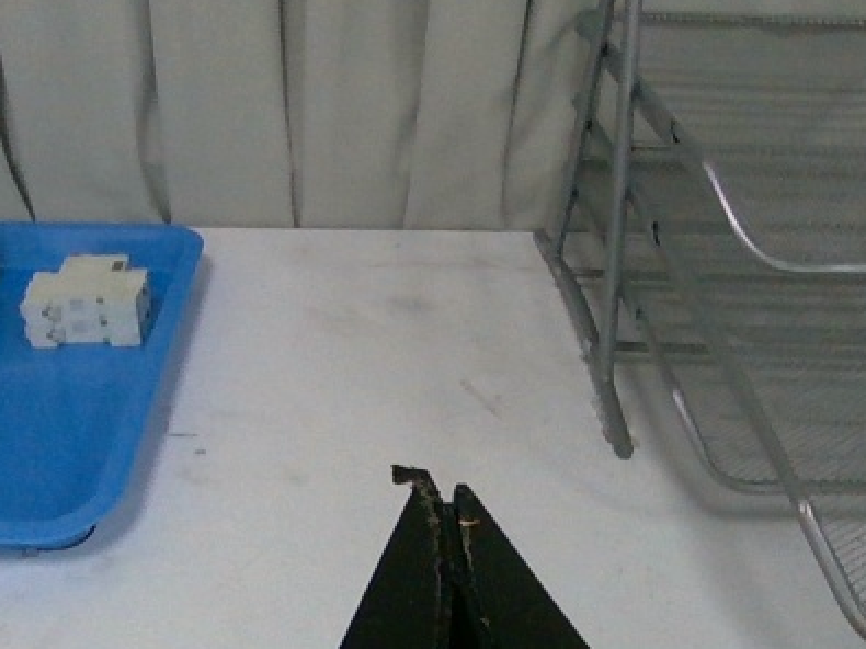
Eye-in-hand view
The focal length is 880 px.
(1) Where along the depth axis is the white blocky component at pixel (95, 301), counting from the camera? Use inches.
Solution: The camera is 23.1 inches from the white blocky component at pixel (95, 301).
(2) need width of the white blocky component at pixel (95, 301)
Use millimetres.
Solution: 83 millimetres or so.
